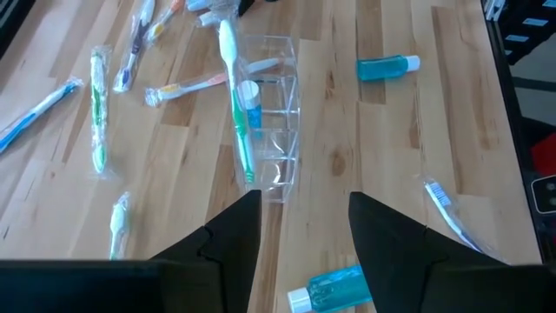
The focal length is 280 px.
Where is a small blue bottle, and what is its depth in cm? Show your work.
Position in the image: (387, 68)
Edge pixels: (357, 71), (420, 64)
Size in pixels = sqrt((420 - 357)^2 + (71 - 64)^2) = 63 px
Physical size: about 9.5 cm
Distance from the camera = focal length * physical size / size in pixels = 280 * 9.5 / 63 = 42.2 cm
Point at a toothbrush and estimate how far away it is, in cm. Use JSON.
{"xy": [14, 129], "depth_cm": 33.9}
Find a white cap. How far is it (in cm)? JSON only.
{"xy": [298, 296], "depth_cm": 28.9}
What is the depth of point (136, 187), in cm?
33.4
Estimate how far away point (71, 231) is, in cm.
31.1
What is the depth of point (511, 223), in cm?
35.0
